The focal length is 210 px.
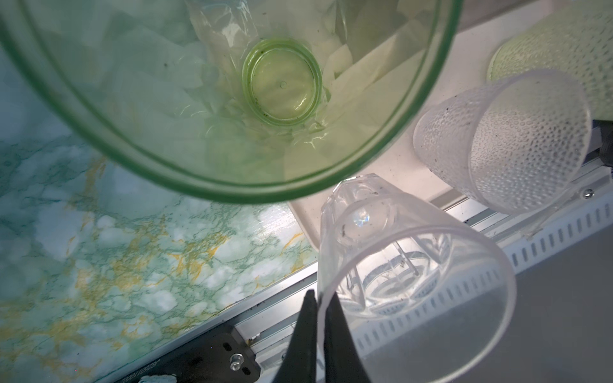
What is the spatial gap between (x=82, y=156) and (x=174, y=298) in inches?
5.43

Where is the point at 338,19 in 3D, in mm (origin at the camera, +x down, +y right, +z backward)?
(-112, 14, -163)

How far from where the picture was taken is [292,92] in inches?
6.72

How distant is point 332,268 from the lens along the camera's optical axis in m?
0.089

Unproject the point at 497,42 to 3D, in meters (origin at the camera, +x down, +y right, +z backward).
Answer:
(-0.105, 0.148, -0.180)

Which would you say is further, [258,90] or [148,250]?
[148,250]

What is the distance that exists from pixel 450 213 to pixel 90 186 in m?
0.322

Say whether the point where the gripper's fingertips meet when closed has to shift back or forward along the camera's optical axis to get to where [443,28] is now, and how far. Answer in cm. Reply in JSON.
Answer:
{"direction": "back", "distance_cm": 5.1}

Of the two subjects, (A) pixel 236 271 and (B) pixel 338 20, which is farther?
(A) pixel 236 271

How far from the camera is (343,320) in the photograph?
7.4 centimetres

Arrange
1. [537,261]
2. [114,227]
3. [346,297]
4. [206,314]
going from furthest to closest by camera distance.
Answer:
[537,261]
[206,314]
[114,227]
[346,297]

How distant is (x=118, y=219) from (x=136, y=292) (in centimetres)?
6.8

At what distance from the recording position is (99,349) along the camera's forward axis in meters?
0.209

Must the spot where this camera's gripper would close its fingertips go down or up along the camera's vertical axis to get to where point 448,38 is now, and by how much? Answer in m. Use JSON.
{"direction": "up", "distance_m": 0.077}

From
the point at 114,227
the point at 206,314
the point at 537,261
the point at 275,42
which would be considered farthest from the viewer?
the point at 537,261

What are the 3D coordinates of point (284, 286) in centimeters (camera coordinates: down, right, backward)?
(10.2, -3.5, -21.5)

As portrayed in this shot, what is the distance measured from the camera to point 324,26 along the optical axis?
16.3cm

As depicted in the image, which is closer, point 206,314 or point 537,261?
point 206,314

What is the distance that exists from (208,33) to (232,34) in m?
0.017

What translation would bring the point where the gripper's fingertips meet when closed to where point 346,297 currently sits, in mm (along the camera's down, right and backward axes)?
(18, 17, -37)

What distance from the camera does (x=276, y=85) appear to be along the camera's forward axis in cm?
16.8

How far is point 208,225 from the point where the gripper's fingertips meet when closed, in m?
0.141

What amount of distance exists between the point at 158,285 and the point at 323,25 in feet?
0.846

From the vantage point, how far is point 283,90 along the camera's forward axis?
6.69 inches

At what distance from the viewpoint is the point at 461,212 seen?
0.707 feet

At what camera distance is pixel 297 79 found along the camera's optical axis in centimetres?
16.9

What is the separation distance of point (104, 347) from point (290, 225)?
214 mm
